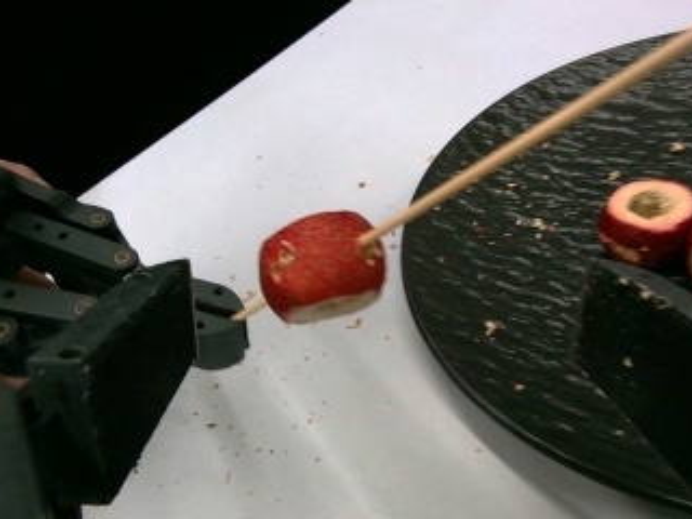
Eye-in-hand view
| line length pixel column 375, row 468 to the black plate near column 539, row 357 | 70 millimetres. |
| the black plate near column 539, row 357 depth from viewpoint | 152 millimetres. |
| pixel column 228, row 111 → pixel column 14, row 353 length | 339 millimetres. |
| pixel column 509, row 44 z distance from camera | 309 millimetres. |
| distance from camera to pixel column 228, row 111 | 433 millimetres. |
| pixel column 498, row 238 depth (from camera) | 194 millimetres. |
